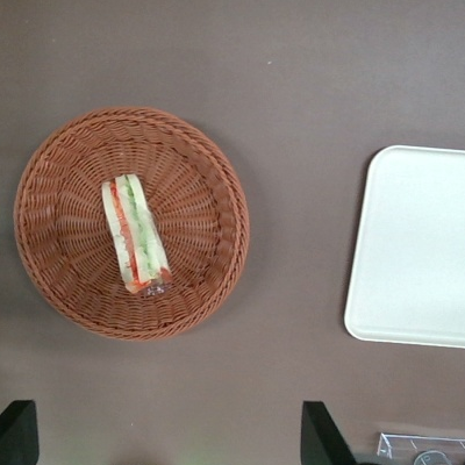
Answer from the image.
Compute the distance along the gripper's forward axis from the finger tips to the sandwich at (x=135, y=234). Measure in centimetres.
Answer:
About 36.7 cm
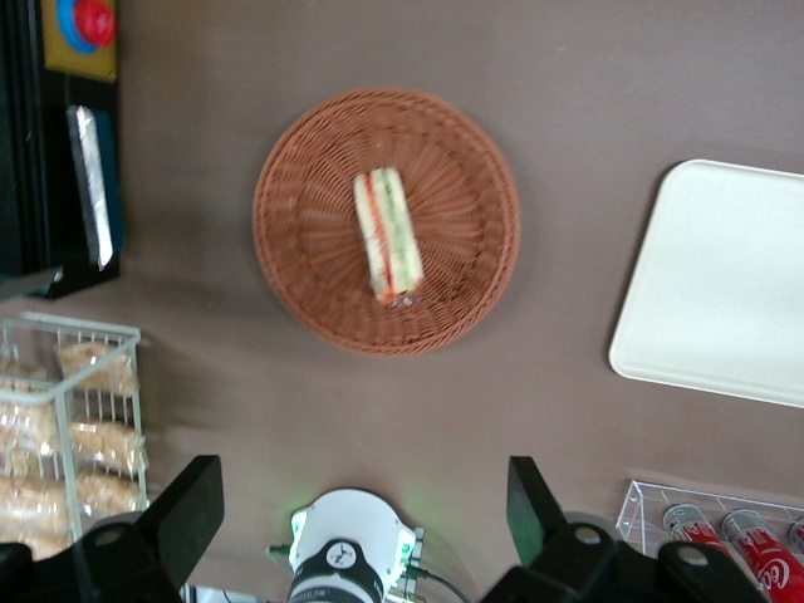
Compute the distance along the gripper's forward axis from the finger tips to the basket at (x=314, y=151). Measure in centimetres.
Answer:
About 41.1 cm
